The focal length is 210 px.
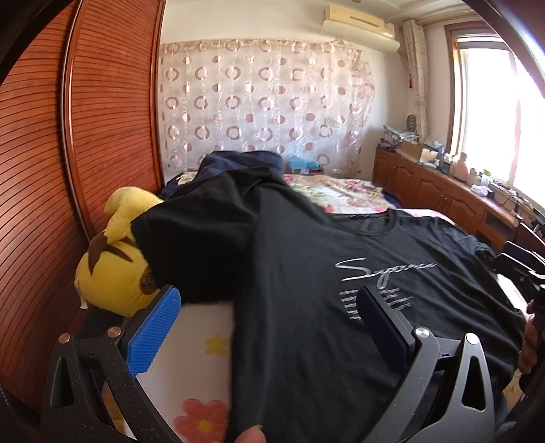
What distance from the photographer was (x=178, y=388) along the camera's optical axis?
0.136 m

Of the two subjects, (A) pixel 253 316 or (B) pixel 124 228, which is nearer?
(A) pixel 253 316

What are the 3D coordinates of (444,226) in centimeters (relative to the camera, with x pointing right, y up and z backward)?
(43.9, 0.7, -38.6)

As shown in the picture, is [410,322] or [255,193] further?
[255,193]

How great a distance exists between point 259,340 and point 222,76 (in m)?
2.100

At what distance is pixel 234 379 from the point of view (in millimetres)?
136

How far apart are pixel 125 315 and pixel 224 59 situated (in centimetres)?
208.6

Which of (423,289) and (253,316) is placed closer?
(253,316)

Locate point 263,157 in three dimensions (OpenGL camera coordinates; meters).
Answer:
(-0.007, 0.142, -0.403)

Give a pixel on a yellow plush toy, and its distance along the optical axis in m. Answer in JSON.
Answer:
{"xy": [115, 266], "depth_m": 0.363}

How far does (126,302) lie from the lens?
36.1 cm

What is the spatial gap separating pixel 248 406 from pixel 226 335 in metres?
0.085

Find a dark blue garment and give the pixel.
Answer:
(238,163)

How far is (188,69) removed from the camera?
1470 mm

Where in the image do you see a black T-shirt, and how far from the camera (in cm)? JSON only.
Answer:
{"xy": [306, 290], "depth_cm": 23.8}

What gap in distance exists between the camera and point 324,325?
0.658 ft

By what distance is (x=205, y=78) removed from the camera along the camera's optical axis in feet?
5.070

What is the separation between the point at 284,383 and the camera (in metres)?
0.144

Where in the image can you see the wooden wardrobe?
[68, 153]

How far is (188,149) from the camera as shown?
6.242 feet

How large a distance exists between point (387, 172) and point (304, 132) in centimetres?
94.4
